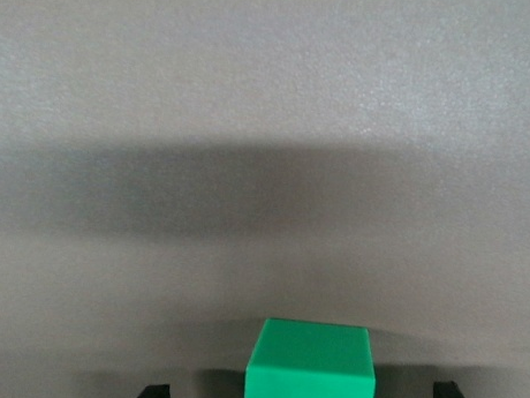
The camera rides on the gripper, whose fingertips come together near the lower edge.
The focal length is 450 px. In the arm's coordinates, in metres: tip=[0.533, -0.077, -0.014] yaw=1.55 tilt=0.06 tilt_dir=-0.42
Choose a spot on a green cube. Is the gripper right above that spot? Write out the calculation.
Green cube: at (310, 380)
Where the gripper would land: (302, 391)
Gap right in the image ≈ 0.006 m
Gap up in the image ≈ 0.025 m
Image right, in the arm's axes = (cos(yaw), sin(yaw)) = (cos(1.55), sin(1.55)) = (0.021, 1.000)
Image up, in the arm's axes = (-sin(yaw), cos(yaw)) = (-1.000, 0.021)
Move = gap right * image right + gap up * image up = 0.006 * (0.021, 1.000) + 0.025 * (-1.000, 0.021) = (-0.025, 0.007) m
Target = tip + move = (0.533, -0.077) + (-0.025, 0.007) = (0.508, -0.070) m
Length of the move = sqrt((-0.025)^2 + 0.007^2) = 0.026 m
Lined up (within 0.02 m)? 0.026 >= 0.02, so no
